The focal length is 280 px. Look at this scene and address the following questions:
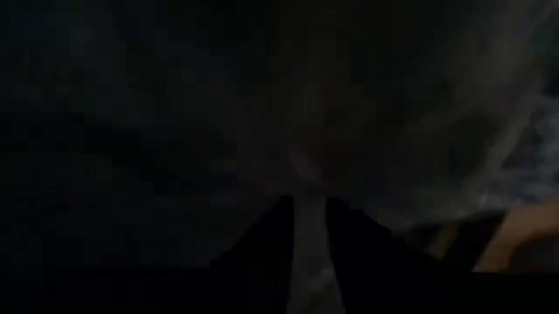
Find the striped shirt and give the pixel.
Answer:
(305, 240)

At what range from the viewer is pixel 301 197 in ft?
0.40
